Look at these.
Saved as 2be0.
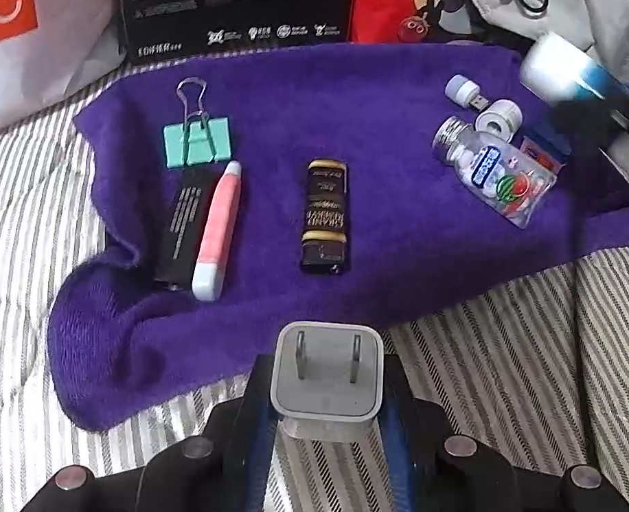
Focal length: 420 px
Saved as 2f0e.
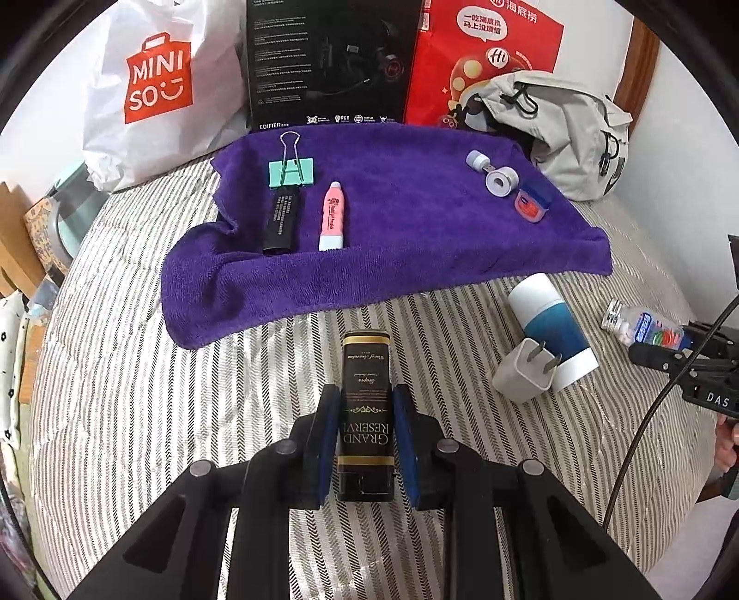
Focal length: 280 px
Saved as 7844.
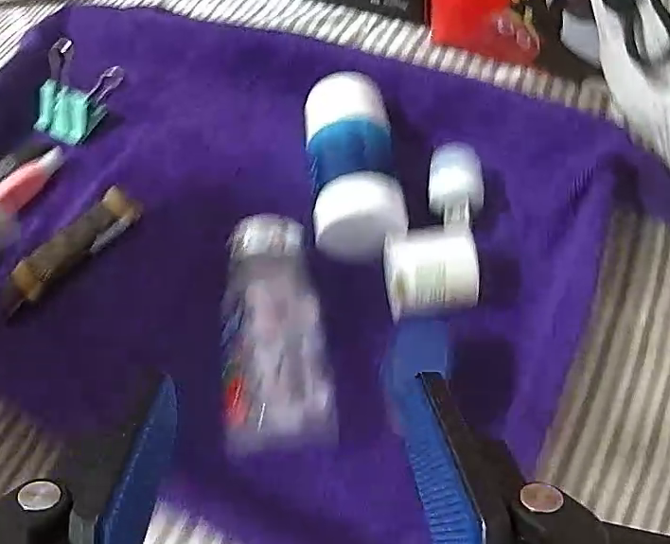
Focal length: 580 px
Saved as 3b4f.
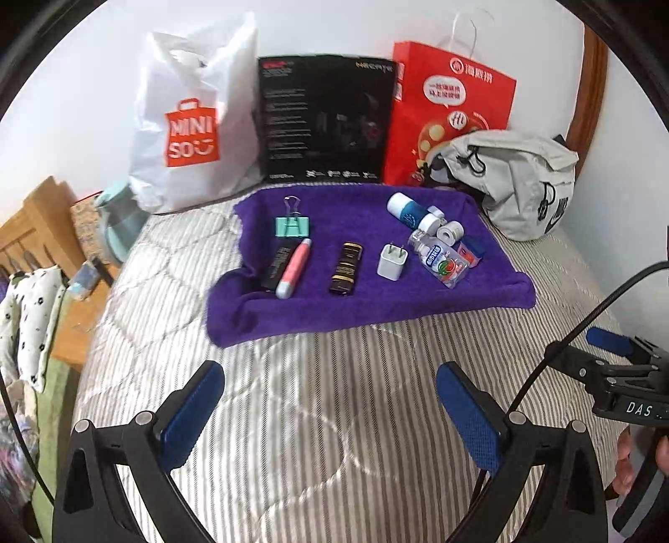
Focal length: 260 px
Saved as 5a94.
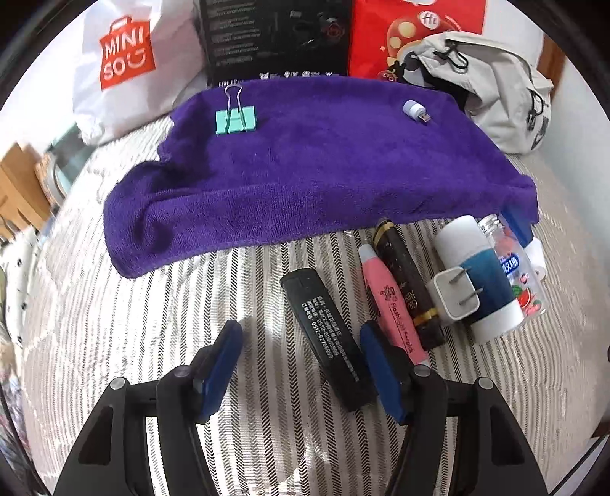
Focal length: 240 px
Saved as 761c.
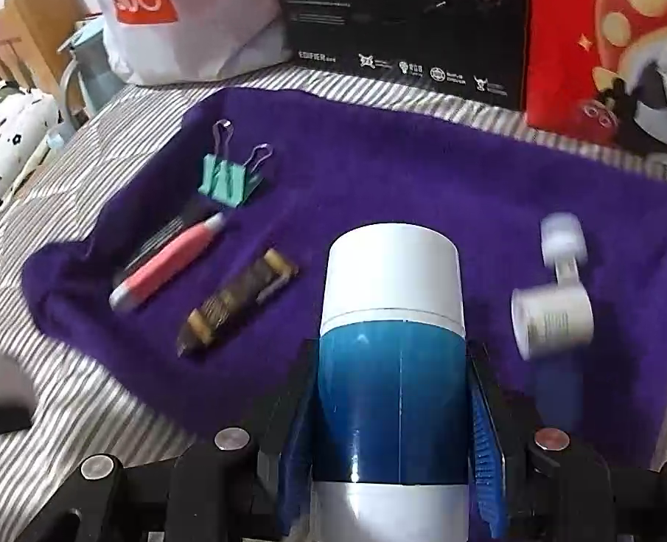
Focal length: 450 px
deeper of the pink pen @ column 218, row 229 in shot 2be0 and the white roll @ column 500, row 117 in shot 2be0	The white roll
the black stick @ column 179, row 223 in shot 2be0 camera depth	215 millimeters
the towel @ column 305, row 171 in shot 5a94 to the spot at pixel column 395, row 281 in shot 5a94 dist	109 millimeters
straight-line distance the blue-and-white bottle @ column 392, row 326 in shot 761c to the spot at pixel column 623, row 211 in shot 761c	178 millimeters
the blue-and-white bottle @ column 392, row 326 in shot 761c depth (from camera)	96 millimeters
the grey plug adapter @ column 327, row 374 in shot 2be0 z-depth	102 millimeters
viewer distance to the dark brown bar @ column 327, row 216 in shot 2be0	225 millimeters
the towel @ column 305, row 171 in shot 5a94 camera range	173 millimeters
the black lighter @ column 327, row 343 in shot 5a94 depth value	110 millimeters
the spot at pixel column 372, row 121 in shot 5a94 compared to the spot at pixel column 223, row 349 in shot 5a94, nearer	The spot at pixel column 223, row 349 in shot 5a94
